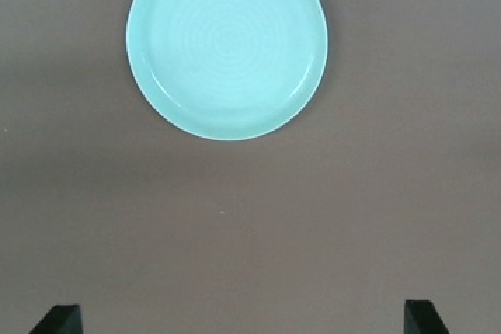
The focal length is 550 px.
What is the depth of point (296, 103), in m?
0.526
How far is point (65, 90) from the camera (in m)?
0.527
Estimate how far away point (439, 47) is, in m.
0.521
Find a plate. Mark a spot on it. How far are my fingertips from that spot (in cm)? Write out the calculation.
Where the fingertips would meet: at (246, 312), depth ≈ 16.4 cm
Plate: at (228, 41), depth ≈ 51.5 cm
Forward = object depth − fingertip depth = 51.5 − 16.4 = 35.1 cm
Right of the fingertips ≈ -4.0 cm
Down from the fingertips ≈ -12.4 cm
Total distance = √(forward² + right² + down²) = √(35.1² + (-4.0)² + (-12.4)²) = 37.4 cm
